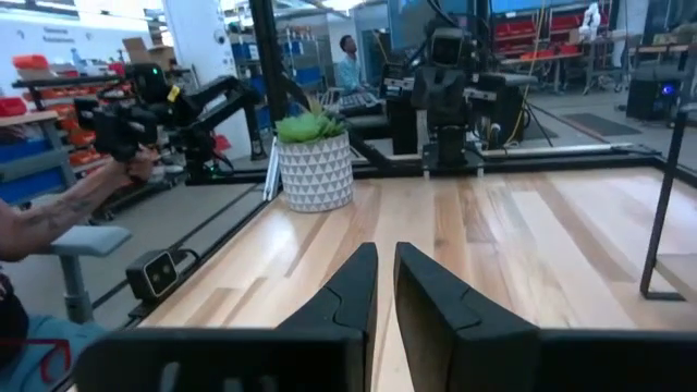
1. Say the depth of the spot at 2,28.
around 9.9 feet
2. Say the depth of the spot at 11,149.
around 6.8 feet
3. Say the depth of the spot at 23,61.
around 9.1 feet
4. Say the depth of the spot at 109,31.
around 12.2 feet
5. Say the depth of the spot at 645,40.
around 13.2 feet
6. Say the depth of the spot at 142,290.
around 1.4 feet
